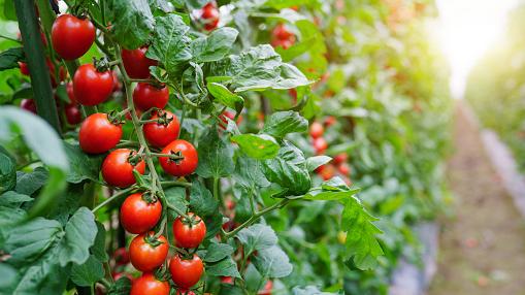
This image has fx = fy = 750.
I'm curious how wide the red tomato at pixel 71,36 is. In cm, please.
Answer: Approximately 3.2 cm.
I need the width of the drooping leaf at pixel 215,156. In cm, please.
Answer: Something like 2.8 cm.
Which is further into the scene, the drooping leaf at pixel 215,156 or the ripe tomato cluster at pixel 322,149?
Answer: Looks like the ripe tomato cluster.
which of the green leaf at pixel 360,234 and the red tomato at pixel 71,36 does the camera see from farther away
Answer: The green leaf is the farther one.
